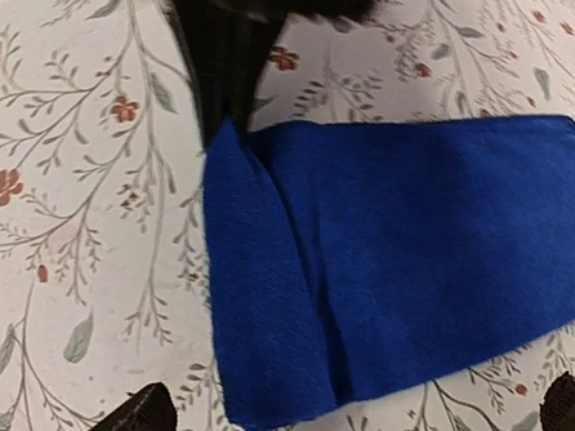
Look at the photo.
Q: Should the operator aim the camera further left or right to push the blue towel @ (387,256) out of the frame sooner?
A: left
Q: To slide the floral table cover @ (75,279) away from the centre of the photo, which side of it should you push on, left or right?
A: right
